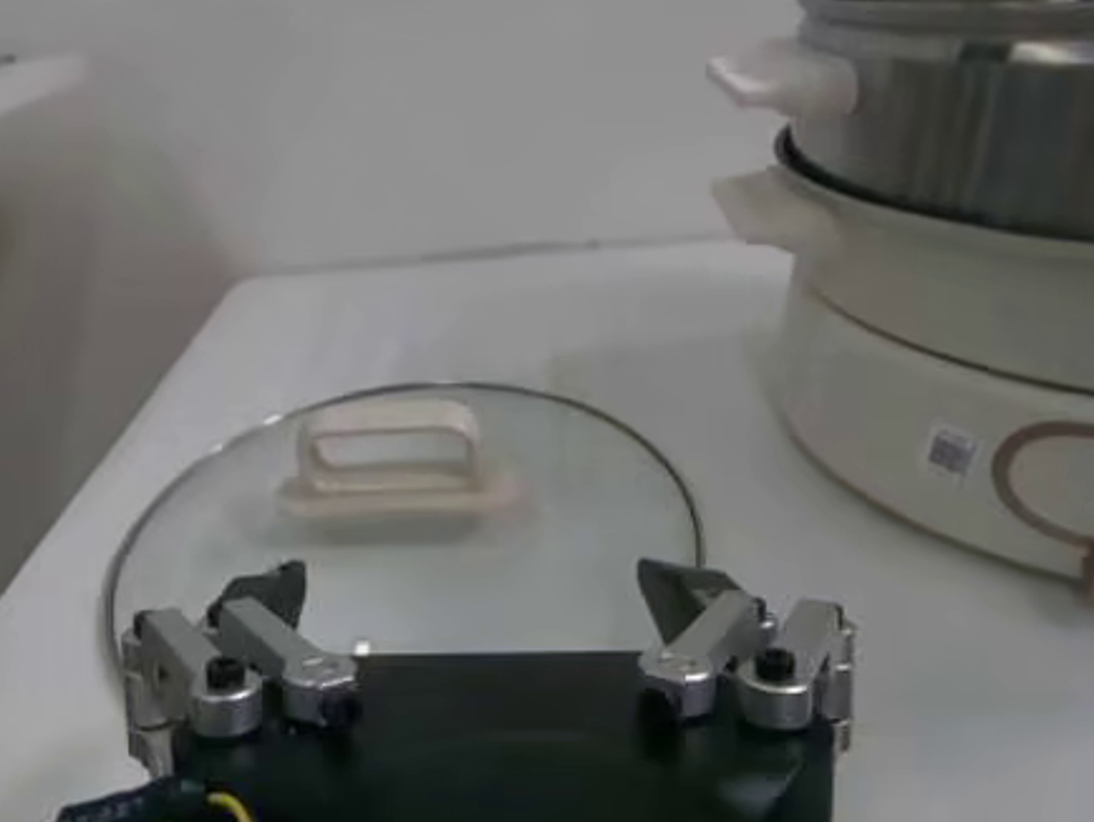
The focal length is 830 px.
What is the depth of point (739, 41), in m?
0.640
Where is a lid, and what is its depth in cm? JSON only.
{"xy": [470, 503], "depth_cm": 38.4}
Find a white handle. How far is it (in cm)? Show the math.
Position in the image: (785, 79)
Edge pixels: (709, 78), (855, 78)
Size in the image = 855 - 709 = 146 px
True size: about 6.1 cm
Depth = focal length * true size / size in the image = 830 * 6.1 / 146 = 34.7 cm
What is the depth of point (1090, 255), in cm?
26.9
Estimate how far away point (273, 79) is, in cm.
68.5
